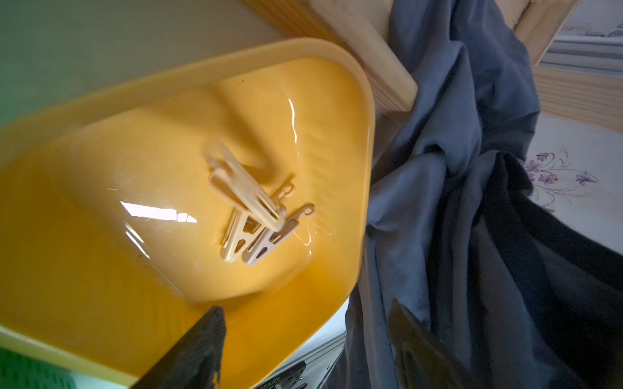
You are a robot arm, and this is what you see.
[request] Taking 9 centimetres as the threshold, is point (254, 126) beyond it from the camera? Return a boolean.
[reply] True
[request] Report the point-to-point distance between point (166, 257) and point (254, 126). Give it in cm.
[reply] About 10.6 centimetres, straight-line.
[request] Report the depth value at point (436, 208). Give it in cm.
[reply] Close to 18.2 centimetres.
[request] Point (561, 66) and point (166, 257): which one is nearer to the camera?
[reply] Point (166, 257) is closest.
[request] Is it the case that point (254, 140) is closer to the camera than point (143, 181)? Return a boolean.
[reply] False
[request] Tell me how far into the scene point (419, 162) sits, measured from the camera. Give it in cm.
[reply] 16.9 centimetres or so.
